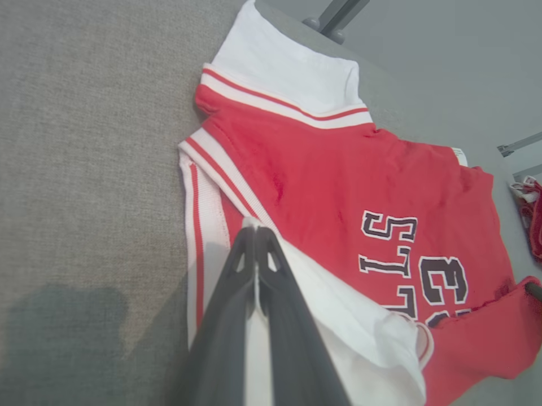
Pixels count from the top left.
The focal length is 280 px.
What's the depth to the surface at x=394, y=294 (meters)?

The camera sees the surface at x=394, y=294 at a depth of 0.203 meters.

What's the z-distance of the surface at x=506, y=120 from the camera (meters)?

The surface at x=506, y=120 has a depth from the camera of 0.949 meters.

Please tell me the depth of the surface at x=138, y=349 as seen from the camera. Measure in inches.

The surface at x=138, y=349 lies at roughly 4.4 inches from the camera.

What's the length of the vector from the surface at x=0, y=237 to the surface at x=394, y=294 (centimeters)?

Measured in 3D, the distance from the surface at x=0, y=237 to the surface at x=394, y=294 is 22.8 centimeters.

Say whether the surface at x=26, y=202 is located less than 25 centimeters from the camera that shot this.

Yes.

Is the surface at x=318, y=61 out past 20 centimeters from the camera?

Yes.

